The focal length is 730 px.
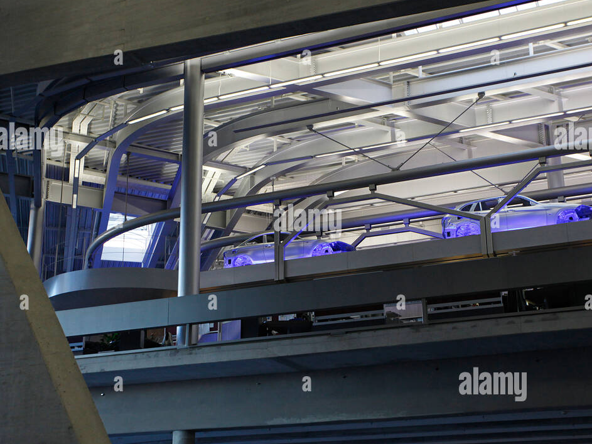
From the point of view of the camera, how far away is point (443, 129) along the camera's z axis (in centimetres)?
2298

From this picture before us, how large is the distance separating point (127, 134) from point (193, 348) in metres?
10.5

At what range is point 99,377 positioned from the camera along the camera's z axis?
1388 cm

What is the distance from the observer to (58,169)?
26.9 metres

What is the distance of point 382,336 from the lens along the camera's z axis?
11.4 m

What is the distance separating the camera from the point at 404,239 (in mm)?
33700

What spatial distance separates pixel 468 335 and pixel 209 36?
6117 millimetres

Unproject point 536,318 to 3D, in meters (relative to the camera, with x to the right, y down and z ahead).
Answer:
(3.52, 1.40, 10.61)

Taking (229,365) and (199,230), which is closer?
(229,365)

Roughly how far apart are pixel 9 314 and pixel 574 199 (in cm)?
2704

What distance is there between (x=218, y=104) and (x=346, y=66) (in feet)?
15.4

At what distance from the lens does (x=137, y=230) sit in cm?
3123

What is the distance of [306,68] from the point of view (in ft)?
61.5

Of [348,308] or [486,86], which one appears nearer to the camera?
[348,308]

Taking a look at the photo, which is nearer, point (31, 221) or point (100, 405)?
point (100, 405)

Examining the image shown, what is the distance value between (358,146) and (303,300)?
13118mm

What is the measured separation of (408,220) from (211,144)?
1035 centimetres

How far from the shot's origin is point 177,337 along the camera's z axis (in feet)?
43.4

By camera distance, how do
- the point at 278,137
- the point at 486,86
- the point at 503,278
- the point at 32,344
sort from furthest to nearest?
the point at 278,137 > the point at 486,86 > the point at 503,278 > the point at 32,344

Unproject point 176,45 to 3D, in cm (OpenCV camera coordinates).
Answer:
(-117, -173, 730)

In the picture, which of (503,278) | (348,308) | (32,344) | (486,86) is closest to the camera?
(32,344)

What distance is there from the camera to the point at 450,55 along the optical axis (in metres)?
17.2

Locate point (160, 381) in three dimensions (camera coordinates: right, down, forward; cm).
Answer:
(-261, 307, 1401)
